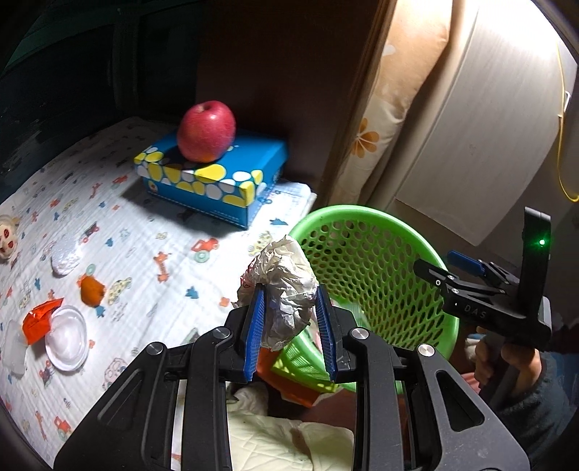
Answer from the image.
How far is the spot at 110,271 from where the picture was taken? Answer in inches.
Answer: It's roughly 9.6in from the lens.
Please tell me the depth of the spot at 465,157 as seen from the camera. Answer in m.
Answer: 0.424m or so.
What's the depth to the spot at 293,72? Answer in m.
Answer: About 0.282m from the camera.
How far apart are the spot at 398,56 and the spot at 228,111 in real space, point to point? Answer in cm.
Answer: Best guess: 48.7cm.
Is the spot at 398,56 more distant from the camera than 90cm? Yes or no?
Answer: no
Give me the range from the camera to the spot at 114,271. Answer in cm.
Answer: I'd estimate 24.6cm.
